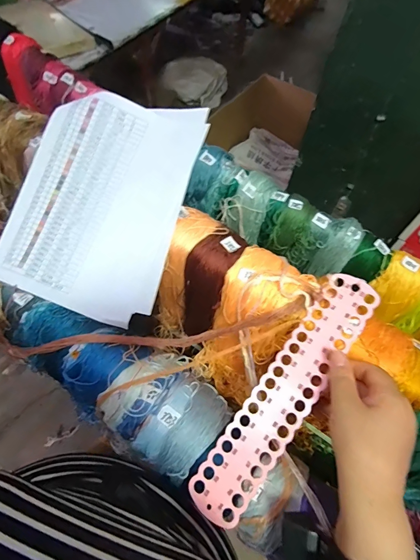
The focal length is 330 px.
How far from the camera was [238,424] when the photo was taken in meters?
0.348

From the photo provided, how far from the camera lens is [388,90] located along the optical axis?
2.638 ft

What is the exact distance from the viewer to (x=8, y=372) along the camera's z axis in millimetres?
1411

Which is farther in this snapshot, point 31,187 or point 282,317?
point 31,187

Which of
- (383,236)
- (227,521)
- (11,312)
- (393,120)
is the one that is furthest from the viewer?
(383,236)

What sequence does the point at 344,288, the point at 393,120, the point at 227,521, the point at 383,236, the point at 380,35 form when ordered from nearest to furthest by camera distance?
the point at 227,521 < the point at 344,288 < the point at 380,35 < the point at 393,120 < the point at 383,236

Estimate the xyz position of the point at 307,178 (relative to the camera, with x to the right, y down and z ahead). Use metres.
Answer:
(0.324, -0.339, 1.088)

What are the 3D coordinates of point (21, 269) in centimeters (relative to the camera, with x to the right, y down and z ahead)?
(-25.0, -1.4, 43.4)

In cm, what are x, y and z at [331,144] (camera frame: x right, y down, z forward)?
(36.4, -40.4, 97.7)

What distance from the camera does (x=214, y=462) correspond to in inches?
13.35

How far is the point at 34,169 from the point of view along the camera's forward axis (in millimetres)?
440

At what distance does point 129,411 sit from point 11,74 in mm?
784

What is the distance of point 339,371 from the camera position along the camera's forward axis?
0.327 metres

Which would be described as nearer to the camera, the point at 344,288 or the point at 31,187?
the point at 344,288

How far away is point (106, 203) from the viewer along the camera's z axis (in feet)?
1.460

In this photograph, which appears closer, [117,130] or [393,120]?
[117,130]

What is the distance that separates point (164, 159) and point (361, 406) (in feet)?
1.229

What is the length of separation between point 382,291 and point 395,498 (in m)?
0.333

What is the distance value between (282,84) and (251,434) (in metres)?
1.757

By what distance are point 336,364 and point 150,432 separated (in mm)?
215

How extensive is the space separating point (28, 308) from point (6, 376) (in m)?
1.229

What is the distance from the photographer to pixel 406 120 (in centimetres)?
82.8

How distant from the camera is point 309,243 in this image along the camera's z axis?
0.559 meters
